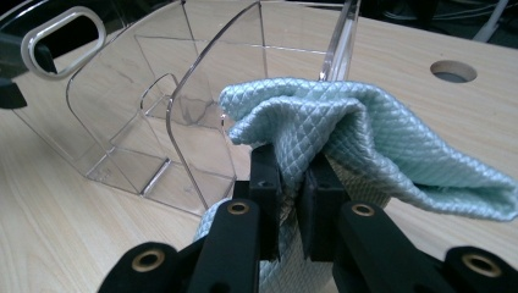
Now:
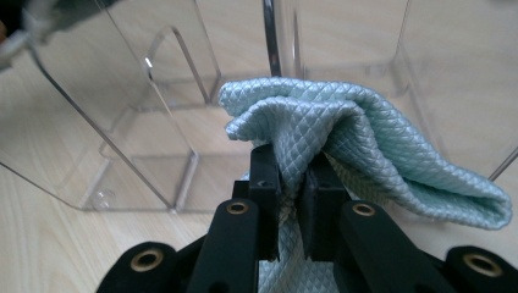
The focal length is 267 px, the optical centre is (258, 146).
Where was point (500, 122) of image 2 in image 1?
hidden
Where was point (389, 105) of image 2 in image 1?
moved
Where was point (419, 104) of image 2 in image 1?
hidden
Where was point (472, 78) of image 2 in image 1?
hidden
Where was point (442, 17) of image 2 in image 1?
[352, 73]
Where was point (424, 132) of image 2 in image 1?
hidden
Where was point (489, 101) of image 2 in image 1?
hidden
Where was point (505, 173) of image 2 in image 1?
hidden
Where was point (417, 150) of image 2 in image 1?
moved
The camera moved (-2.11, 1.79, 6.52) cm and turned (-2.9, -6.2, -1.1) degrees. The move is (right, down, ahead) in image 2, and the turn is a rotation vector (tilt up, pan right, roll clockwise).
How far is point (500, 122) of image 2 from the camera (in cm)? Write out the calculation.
Match in image 1: hidden, so can't triangulate
Depth by eye ≈ 17.4 cm
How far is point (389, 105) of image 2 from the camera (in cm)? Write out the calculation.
Match in image 1: it moved, so can't triangulate
Depth by eye ≈ 8.6 cm
